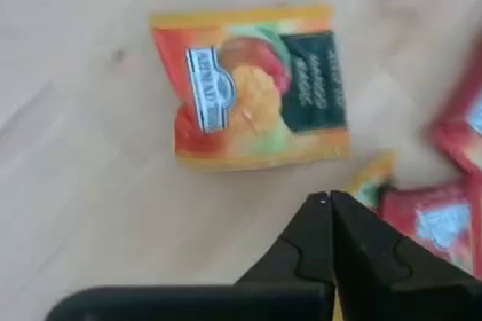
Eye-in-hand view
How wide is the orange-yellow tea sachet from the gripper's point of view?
2.6 in

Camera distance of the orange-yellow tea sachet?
5.9 in

